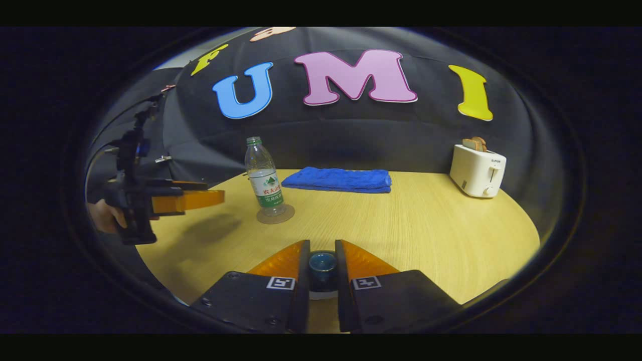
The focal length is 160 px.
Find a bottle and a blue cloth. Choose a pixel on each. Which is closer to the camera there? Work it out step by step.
Bottle: pixel (259, 163), depth ≈ 31.2 cm
Blue cloth: pixel (313, 178), depth ≈ 55.4 cm
Compare the depths: 31.2 < 55.4
Answer: bottle
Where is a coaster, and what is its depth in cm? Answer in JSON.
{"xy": [264, 218], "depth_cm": 36.9}
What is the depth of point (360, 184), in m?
0.481
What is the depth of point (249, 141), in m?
0.301
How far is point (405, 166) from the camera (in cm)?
57.0
